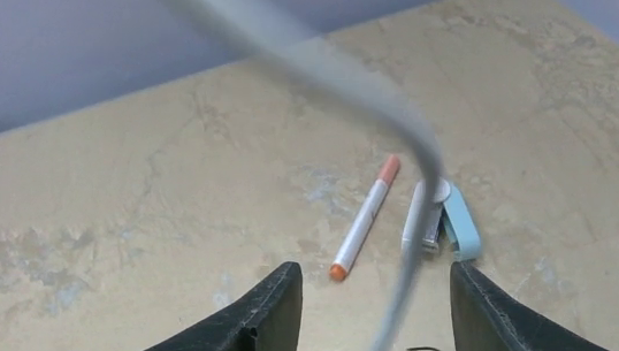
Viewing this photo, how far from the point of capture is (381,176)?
408 millimetres

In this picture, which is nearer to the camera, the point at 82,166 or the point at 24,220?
the point at 24,220

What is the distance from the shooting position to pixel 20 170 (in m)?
0.506

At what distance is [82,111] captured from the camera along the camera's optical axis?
1.833ft

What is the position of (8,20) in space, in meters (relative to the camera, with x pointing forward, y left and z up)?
(0.536, 0.285, 0.147)

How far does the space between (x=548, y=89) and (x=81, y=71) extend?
0.488 meters

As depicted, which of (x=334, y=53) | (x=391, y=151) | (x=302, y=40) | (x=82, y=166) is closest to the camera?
(x=391, y=151)

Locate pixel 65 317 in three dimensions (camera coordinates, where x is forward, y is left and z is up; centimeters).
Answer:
(38.1, 17.6, -10.4)

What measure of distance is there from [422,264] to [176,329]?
7.06 inches

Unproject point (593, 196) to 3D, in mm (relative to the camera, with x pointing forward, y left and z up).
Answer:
(365, -222, -15)

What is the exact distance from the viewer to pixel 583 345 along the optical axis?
77 mm

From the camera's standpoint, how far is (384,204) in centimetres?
39.8

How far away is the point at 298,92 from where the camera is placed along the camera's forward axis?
1.692 feet

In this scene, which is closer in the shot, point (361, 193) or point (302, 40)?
point (361, 193)

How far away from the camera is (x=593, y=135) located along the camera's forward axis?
0.409m

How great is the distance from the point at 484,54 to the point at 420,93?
3.60 inches

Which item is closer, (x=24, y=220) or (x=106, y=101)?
(x=24, y=220)

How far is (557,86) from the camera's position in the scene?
459 mm

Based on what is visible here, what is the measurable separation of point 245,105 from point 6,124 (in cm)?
28.0

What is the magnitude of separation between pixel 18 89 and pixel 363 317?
459 millimetres

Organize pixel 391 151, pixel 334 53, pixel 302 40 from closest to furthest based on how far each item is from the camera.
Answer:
pixel 391 151 → pixel 334 53 → pixel 302 40

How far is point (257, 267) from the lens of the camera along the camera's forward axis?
14.92 inches

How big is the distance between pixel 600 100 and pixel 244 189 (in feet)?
1.091
